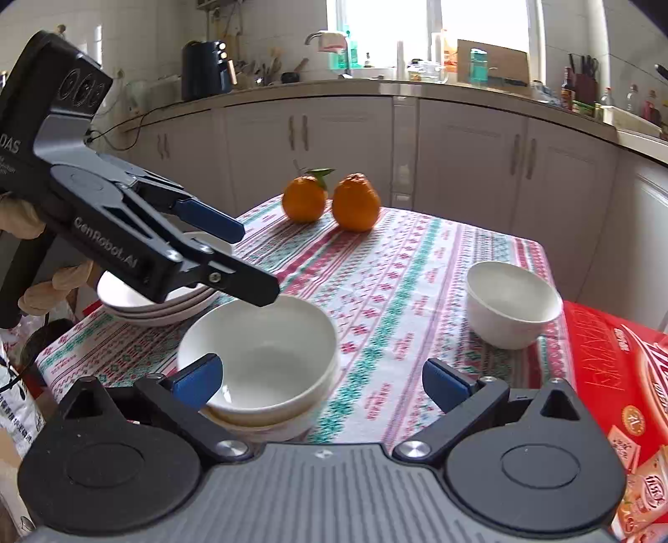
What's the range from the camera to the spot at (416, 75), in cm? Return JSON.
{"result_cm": 113.1}
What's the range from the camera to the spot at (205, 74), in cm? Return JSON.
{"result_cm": 113.9}
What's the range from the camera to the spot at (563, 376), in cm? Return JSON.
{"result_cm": 22.9}
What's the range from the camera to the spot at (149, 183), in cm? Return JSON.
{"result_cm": 17.2}
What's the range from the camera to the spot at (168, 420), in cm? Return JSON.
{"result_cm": 6.5}
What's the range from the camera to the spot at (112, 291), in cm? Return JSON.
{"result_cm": 32.8}
